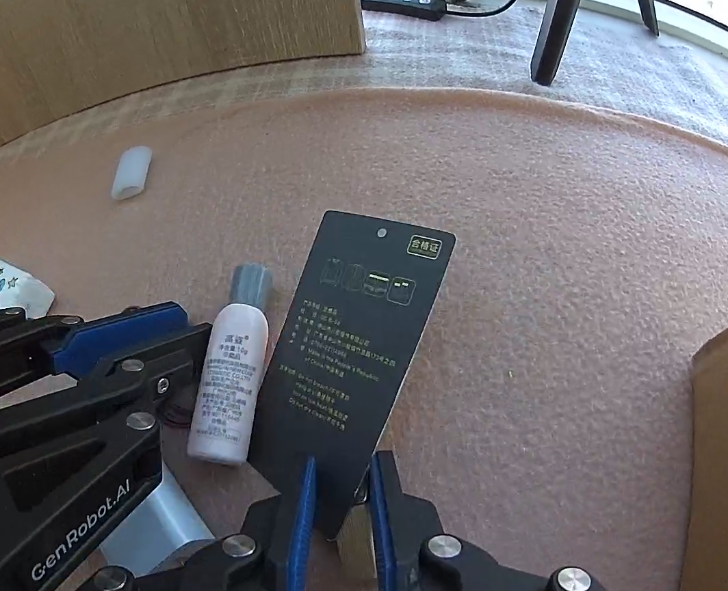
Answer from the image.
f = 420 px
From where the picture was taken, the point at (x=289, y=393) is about 12 cm away.
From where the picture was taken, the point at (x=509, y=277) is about 15 cm away.
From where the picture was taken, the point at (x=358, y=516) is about 11 cm away.
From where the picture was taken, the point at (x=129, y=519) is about 10 cm away.
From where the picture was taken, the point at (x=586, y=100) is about 21 cm away.
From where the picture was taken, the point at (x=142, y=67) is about 26 cm away.
